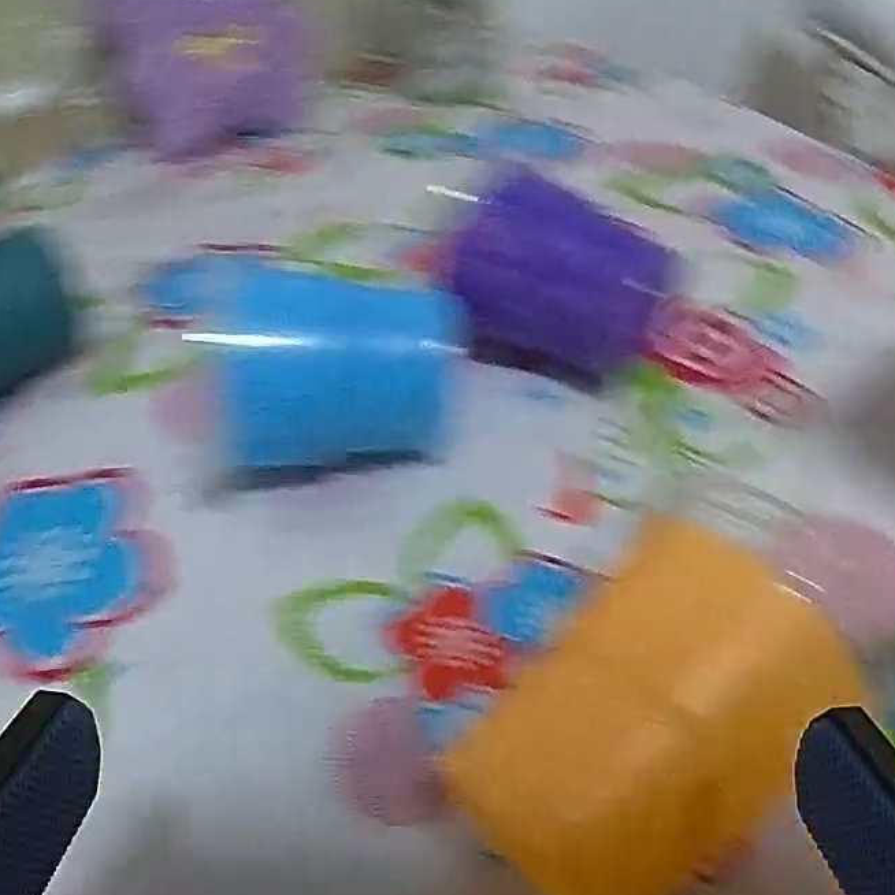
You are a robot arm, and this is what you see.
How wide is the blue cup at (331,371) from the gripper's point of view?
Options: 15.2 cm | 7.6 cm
7.6 cm

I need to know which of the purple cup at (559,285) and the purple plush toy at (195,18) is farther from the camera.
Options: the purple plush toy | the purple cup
the purple plush toy

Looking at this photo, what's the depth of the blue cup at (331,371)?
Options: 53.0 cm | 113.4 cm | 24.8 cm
24.8 cm

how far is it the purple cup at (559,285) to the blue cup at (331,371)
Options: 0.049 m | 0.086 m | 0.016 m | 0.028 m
0.086 m

